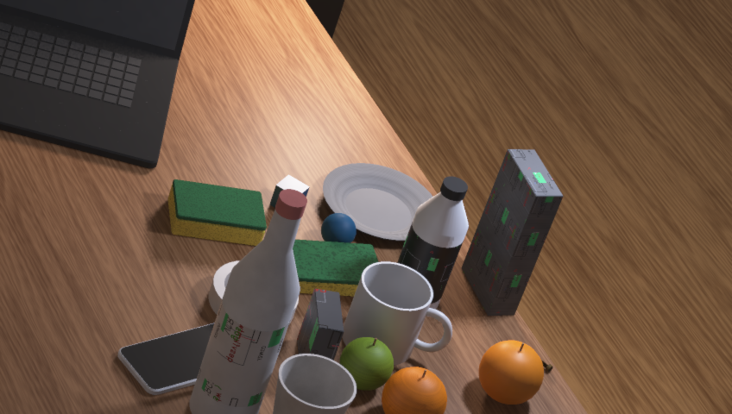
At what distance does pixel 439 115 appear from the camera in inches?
187.09

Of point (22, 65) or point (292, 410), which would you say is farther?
point (22, 65)

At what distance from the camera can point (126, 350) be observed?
2833mm

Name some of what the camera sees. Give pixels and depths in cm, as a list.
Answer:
- box [321, 325]: 285.0 cm
- sponge [217, 212]: 304.1 cm

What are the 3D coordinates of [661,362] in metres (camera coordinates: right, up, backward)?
(0.502, -0.265, -4.339)

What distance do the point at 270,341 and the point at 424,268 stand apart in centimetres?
34.8

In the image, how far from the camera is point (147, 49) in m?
3.305

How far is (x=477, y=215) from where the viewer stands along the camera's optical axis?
4.531 meters

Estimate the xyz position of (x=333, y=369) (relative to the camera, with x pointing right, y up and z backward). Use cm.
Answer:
(-3.5, -17.8, -279.3)

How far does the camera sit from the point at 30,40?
324.9 cm

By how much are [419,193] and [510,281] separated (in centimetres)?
22.2

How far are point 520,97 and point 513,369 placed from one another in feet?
6.596

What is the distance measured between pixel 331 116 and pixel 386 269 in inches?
16.12

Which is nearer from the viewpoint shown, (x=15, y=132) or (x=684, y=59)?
(x=15, y=132)

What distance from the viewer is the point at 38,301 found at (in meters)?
2.870

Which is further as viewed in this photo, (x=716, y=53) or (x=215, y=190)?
(x=716, y=53)

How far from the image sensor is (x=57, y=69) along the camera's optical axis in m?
3.214

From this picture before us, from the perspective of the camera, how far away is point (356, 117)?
131.53 inches
